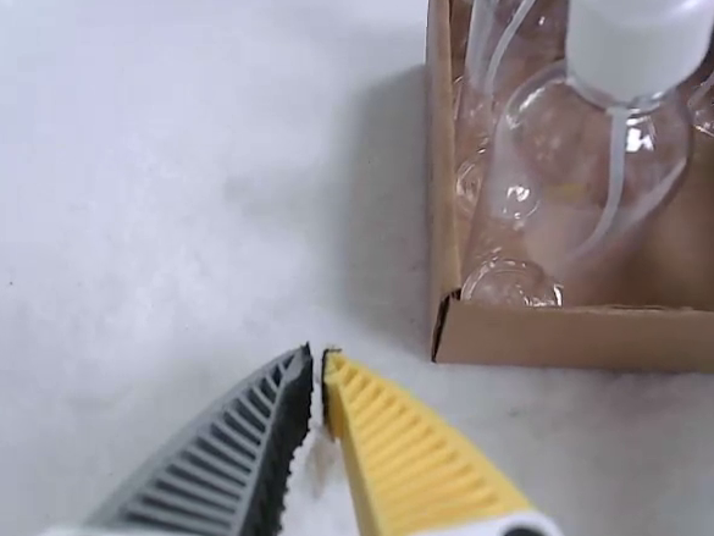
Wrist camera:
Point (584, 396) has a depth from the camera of 0.170m.
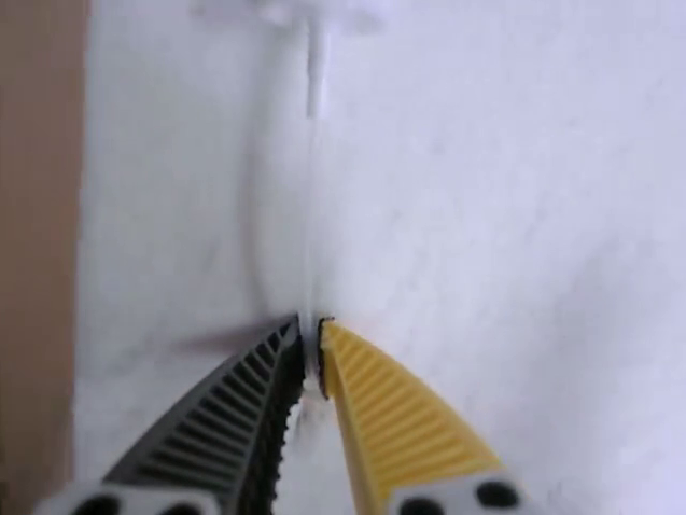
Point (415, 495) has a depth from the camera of 0.078m.
